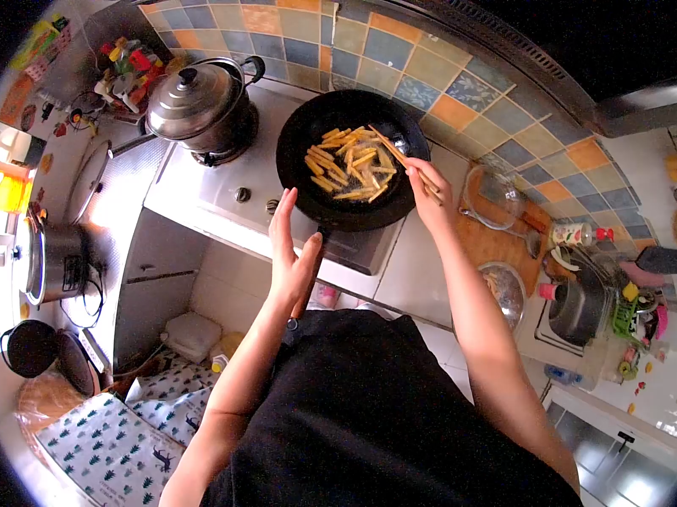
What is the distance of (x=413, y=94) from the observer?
1.662 feet

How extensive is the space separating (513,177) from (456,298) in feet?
1.72

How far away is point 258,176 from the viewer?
650mm

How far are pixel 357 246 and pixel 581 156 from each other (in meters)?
0.64

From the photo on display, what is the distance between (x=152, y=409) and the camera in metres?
0.58

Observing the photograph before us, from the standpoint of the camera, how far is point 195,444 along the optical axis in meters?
0.21

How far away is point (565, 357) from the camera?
5.249 feet

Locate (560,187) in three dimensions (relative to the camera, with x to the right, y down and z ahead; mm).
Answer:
(658, -205, 547)

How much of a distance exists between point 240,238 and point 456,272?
1.786 ft

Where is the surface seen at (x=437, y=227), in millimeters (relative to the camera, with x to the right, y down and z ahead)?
(159, -43, 396)

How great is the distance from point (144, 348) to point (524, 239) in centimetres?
140.0

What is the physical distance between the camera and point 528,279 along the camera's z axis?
2.319 feet

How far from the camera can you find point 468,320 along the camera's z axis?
0.35 meters

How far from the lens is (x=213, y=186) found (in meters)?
0.65

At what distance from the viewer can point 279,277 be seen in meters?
0.36

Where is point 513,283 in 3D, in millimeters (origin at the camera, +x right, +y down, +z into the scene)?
(491, 82, 612)
